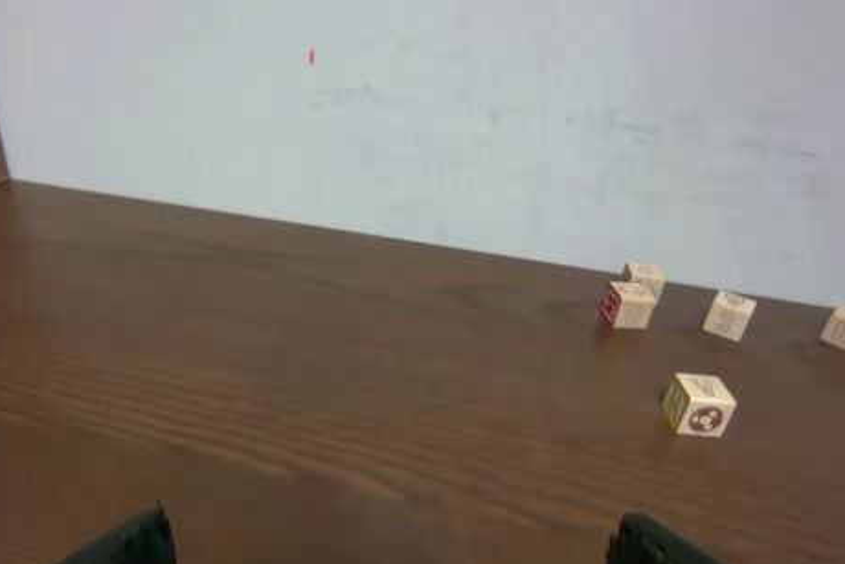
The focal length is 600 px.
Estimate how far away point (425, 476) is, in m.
0.339
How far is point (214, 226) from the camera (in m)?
0.610
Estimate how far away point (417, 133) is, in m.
0.558
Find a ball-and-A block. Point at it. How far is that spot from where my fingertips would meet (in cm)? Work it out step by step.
Where the fingertips would meet: at (389, 543), depth: about 9.5 cm
Ball-and-A block: at (697, 403), depth: about 37.4 cm
Ahead = object depth - fingertip depth = 37.4 - 9.5 = 27.9 cm
Right of the fingertips: about 19.1 cm
Down from the fingertips: about 1.1 cm
Straight-line distance = sqrt(ahead^2 + right^2 + down^2) = sqrt(27.9^2 + 19.1^2 + 1.1^2) = 33.8 cm
